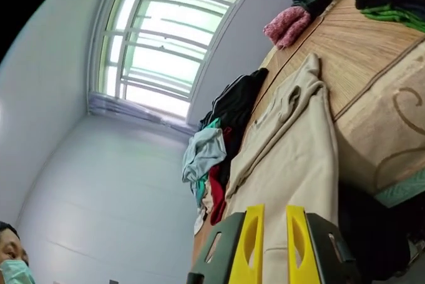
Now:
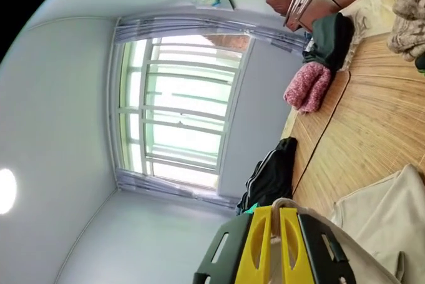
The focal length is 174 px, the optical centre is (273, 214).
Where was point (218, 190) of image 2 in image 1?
[188, 119]
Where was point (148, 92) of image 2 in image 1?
[137, 15]
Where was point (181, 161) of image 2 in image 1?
[156, 85]
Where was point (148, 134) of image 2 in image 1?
[128, 56]
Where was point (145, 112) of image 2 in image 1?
[130, 35]
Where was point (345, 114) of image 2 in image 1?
[308, 46]
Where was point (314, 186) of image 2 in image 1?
[268, 102]
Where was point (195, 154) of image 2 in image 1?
[171, 79]
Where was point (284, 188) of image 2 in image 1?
[245, 107]
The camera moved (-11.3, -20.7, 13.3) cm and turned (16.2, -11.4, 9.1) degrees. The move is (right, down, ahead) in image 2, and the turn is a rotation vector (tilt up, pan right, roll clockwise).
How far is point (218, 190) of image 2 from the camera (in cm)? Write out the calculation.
Match in image 1: (188, 119)
Lens distortion: too large to triangulate
Estimated depth ≈ 304.7 cm
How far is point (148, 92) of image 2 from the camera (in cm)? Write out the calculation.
Match in image 1: (137, 15)
Lens distortion: too large to triangulate
Estimated depth ≈ 187.1 cm
